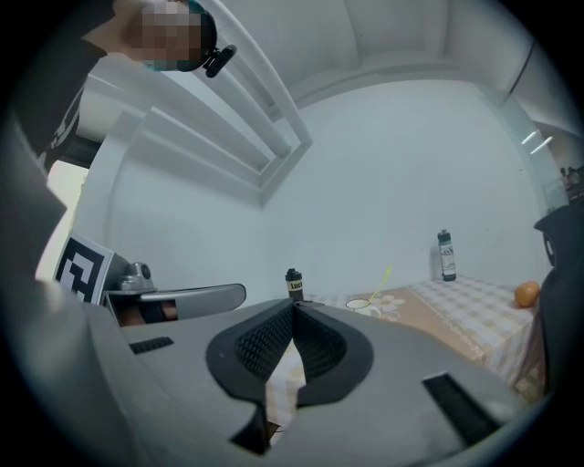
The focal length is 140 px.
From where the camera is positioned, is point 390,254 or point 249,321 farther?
point 390,254

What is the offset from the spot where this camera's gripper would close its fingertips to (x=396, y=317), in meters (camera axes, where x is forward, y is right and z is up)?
(0.261, 0.371, -0.251)

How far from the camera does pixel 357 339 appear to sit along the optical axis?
48 millimetres

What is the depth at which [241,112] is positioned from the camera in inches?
25.86

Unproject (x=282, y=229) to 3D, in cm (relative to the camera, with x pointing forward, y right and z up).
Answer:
(101.6, -7.6, 1.5)

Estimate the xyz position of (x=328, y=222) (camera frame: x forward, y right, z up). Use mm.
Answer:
(871, 234, 60)

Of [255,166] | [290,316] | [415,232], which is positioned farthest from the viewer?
[255,166]

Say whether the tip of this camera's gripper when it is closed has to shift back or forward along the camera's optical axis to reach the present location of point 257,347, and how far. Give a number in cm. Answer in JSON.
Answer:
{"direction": "back", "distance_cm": 4.9}

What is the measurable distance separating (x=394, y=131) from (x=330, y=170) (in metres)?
0.567

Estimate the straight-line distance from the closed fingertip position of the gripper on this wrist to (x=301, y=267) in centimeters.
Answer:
83.4

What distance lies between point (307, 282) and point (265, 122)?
1.106m

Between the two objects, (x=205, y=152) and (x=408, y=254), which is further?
(x=205, y=152)

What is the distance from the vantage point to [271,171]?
113.6 centimetres

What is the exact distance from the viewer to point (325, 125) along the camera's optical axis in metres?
0.960

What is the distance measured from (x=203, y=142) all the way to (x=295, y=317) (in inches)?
41.67

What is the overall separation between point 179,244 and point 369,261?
0.992 meters

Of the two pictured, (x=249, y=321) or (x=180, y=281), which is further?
(x=180, y=281)

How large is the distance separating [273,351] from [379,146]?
44.59 inches

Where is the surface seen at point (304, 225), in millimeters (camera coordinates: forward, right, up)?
(942, 80, 39)

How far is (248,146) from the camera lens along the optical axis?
96.3cm

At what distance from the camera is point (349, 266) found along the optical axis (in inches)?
30.76

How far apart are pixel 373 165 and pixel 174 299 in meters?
1.052

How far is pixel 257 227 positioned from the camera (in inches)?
40.86

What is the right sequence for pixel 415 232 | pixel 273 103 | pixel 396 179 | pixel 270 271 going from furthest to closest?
pixel 273 103
pixel 270 271
pixel 396 179
pixel 415 232

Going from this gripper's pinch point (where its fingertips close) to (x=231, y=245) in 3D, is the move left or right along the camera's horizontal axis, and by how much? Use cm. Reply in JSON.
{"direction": "left", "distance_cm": 36.2}

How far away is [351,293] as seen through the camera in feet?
2.465

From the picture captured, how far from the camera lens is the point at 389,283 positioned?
2.192 feet
